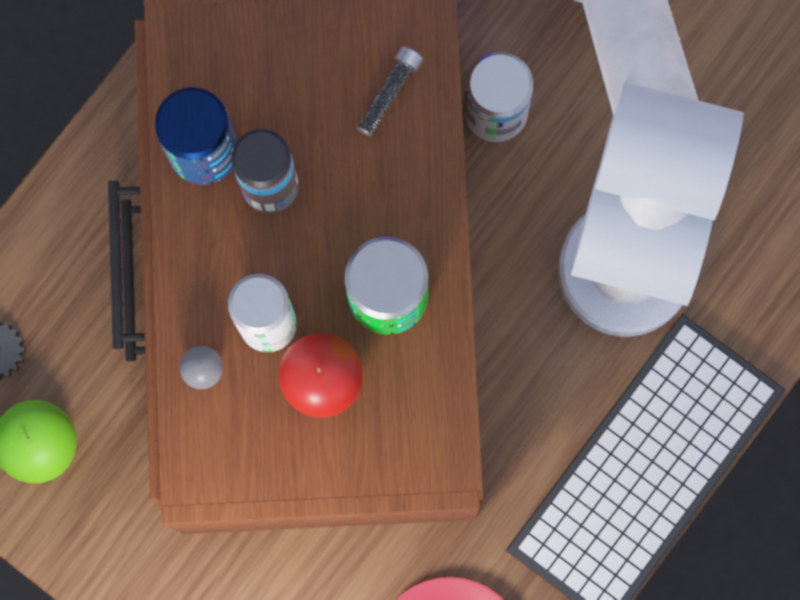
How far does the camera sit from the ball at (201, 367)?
2.09 m
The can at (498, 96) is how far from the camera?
2.25 m
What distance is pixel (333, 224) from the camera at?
2.15 m
